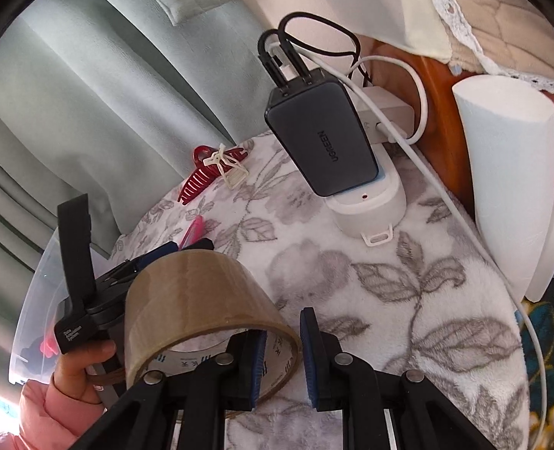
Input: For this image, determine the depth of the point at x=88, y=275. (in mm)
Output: 131 mm.
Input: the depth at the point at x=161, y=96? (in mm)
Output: 252 mm.
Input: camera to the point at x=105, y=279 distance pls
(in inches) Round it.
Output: 7 in.
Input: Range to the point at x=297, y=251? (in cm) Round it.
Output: 17 cm.
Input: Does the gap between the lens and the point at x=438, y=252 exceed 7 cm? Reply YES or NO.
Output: YES.
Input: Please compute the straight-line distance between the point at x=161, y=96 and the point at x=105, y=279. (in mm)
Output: 236 mm.
